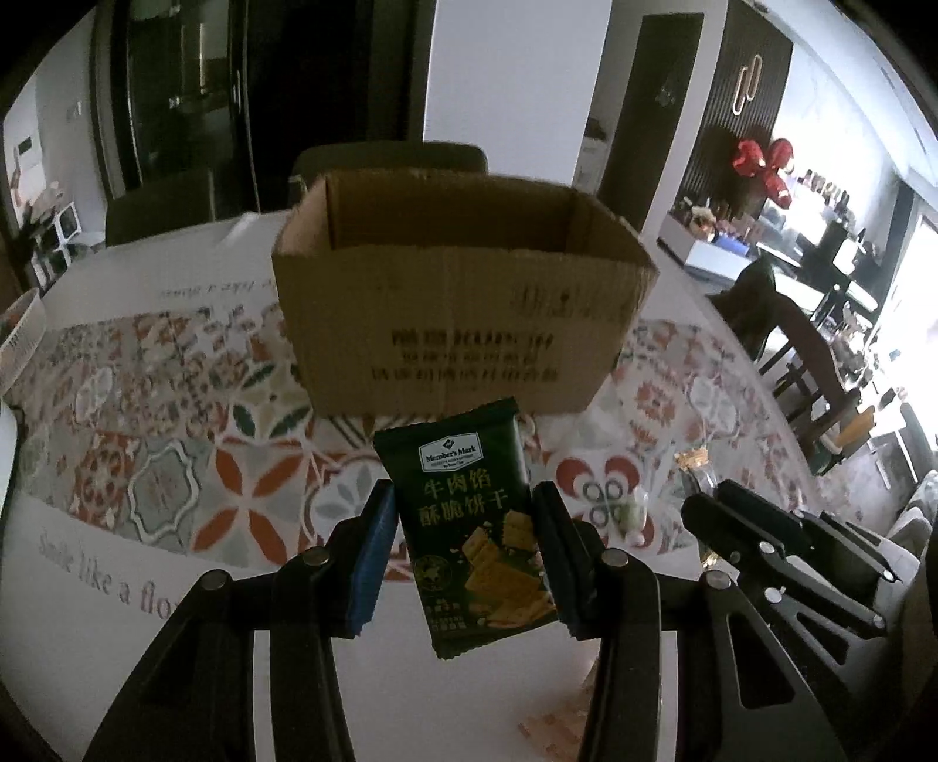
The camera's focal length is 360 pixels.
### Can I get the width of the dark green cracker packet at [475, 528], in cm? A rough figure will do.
4

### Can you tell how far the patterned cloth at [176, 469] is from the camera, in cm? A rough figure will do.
23

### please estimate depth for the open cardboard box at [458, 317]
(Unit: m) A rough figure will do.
0.21

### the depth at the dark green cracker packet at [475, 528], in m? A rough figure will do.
0.11

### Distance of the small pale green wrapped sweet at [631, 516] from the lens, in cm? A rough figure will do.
24

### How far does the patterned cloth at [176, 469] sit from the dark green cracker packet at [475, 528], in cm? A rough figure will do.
27

